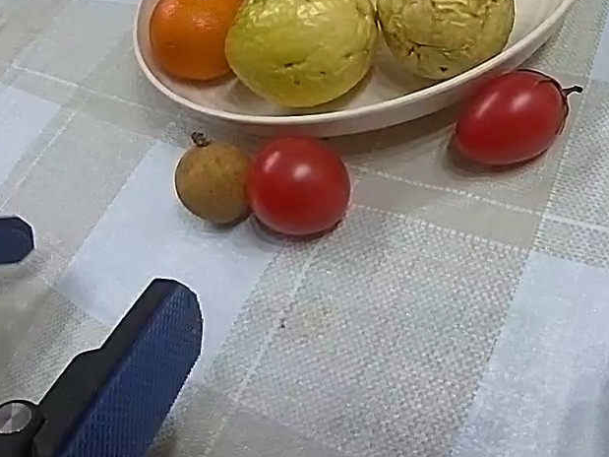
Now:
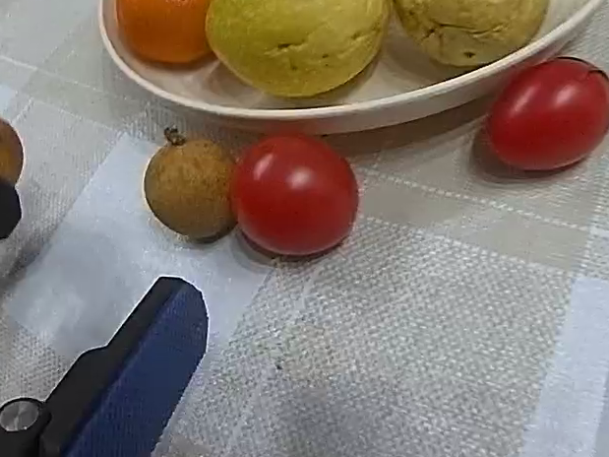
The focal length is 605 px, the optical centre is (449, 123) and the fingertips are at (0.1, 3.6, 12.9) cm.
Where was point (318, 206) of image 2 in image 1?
[316, 195]
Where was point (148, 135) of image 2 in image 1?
[177, 141]
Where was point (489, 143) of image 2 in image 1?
[458, 143]
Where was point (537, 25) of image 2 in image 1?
[502, 42]
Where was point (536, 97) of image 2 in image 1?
[496, 104]
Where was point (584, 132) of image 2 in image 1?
[538, 132]
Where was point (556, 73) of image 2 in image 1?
[513, 83]
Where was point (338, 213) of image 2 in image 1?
[333, 201]
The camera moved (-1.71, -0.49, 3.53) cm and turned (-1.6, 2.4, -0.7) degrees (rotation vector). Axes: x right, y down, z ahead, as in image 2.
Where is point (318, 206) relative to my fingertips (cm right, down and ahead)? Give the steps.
Match in image 1: (316, 195)
Lens distortion: small
Corrected for the turn = (316, 195) rotated by (1.6, -2.4, 0.7) degrees = (289, 177)
Disparity in x = 289 − 318 = -29 px
Pixels from centre = 289 − 449 = -160 px
Depth = (focal length × move right − pixels from centre × move ahead) ÷ disparity = (605 × (-1.71) − (-160) × 3.53) ÷ (-29) = (-1034.55 − (-564.8)) ÷ (-29) = -469.75 ÷ (-29) = 16.2 cm
Right of the camera = (x − centre x) × depth ÷ focal length = (318 − 449) × 16.2 ÷ 605 = -3.5 cm
Down from the camera = (y − centre y) × depth ÷ focal length = (206 − 123) × 16.2 ÷ 605 = 2.2 cm
Offset = (right, down, depth) − fingertips = (-3.5, 2.2, 16.2) − (0.1, 3.6, 12.9) = (-3.6, -1.4, 3.3) cm
If I closed now, would that point be between the fingertips? no
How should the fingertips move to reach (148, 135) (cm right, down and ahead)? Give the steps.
Match in image 1: (177, 141)
Lens distortion: significant, but it mostly cancels in the depth
Corrected for the turn = (177, 141) rotated by (1.6, -2.4, 0.7) degrees = (146, 121)
Disparity in y = 121 − 135 = -14 px
Pixels from centre = 121 − 123 = -2 px
Depth = (focal length × move down − pixels from centre × move ahead) ÷ disparity = (605 × (-0.49) − (-2) × 3.53) ÷ (-14) = (-296.45 − (-7.06)) ÷ (-14) = -289.39 ÷ (-14) = 20.7 cm
Right of the camera ≈ -11.4 cm
Down from the camera ≈ 0.4 cm
Offset = (right, down, depth) − fingertips = (-11.4, 0.4, 20.7) − (0.1, 3.6, 12.9) = (-11.5, -3.2, 7.8) cm
If I closed now, would that point be between the fingertips? no
